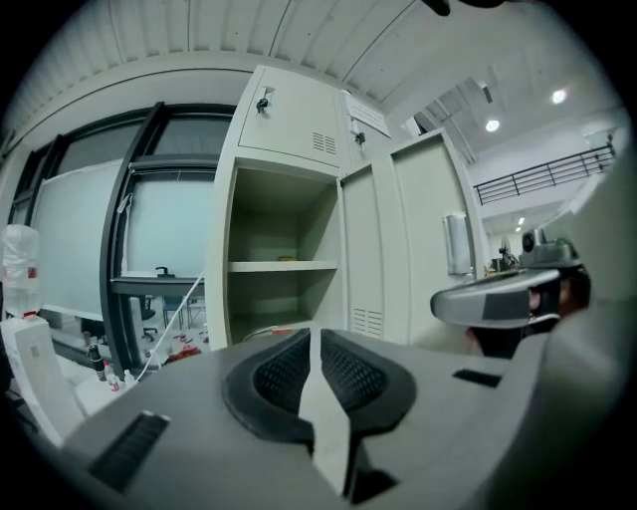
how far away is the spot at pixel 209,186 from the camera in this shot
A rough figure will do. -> That's 88 cm.
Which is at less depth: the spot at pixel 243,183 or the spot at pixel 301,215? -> The spot at pixel 243,183 is nearer the lens.
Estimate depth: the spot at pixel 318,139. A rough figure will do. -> Around 35 cm.
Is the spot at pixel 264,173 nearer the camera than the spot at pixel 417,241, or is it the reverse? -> Pretty sure it's the spot at pixel 417,241.
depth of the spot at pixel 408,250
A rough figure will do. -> About 23 cm.
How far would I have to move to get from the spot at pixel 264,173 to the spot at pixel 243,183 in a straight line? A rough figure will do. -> Straight line: 9 cm.
